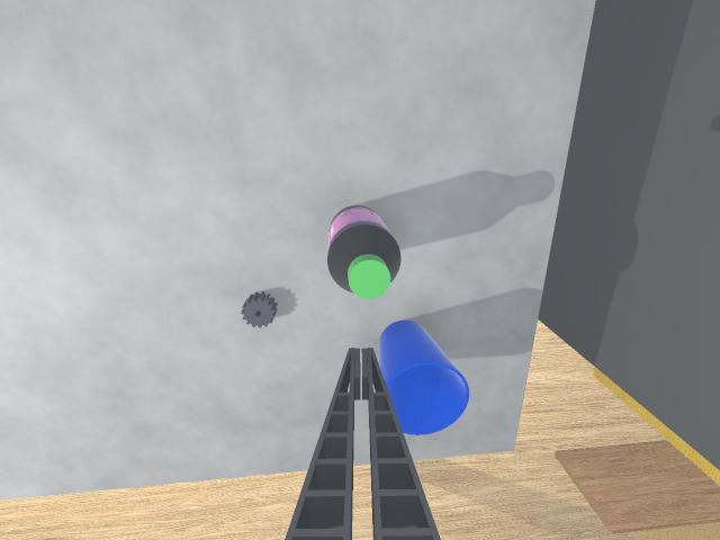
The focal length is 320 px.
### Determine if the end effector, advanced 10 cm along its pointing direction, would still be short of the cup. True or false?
true

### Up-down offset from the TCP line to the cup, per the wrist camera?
The gripper's vertical error to the cup, expressed in its own frame, is 16.8 cm down.

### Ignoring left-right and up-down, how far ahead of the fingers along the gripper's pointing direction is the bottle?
To be level with the bottle, the gripper must still advance 10.2 cm.

